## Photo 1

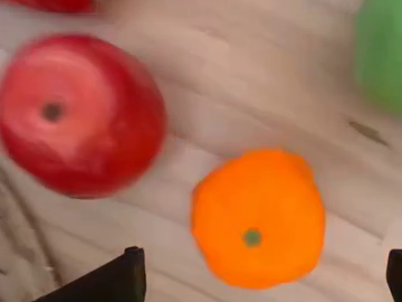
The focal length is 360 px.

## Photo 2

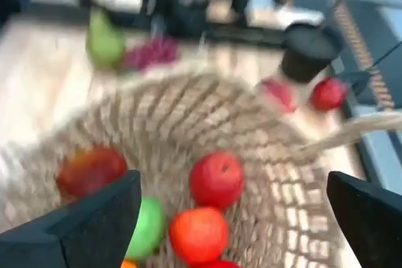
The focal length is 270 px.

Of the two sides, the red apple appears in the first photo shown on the left.
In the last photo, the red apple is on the right.
